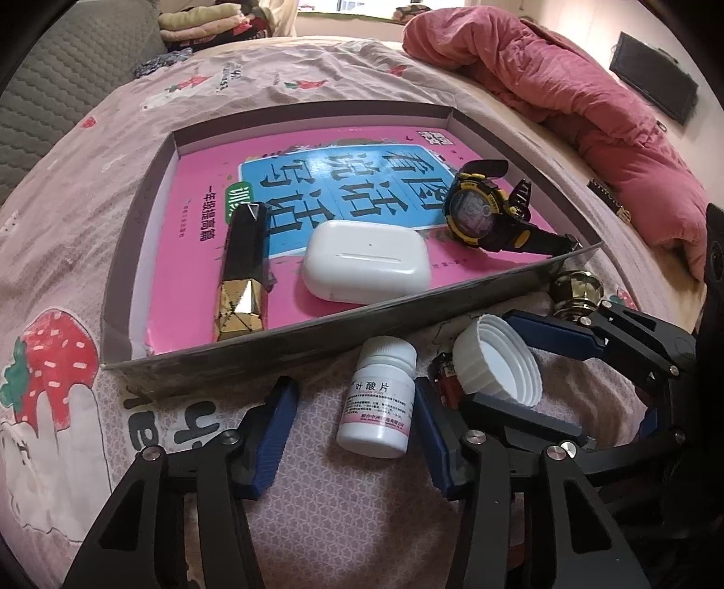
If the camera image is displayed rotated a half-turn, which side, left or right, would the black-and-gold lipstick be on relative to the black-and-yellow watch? right
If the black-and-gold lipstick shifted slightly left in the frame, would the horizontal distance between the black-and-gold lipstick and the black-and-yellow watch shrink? no
